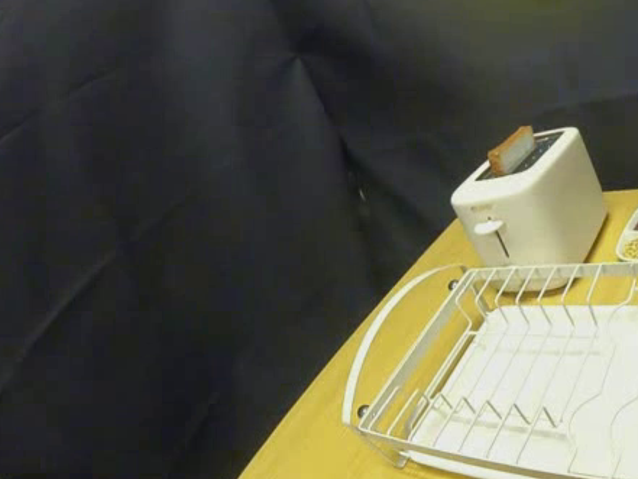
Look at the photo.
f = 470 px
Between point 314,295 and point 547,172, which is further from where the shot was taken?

point 314,295

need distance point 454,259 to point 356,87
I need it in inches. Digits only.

18.5

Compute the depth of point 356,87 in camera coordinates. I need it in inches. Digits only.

36.6

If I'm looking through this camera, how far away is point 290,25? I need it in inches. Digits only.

37.4

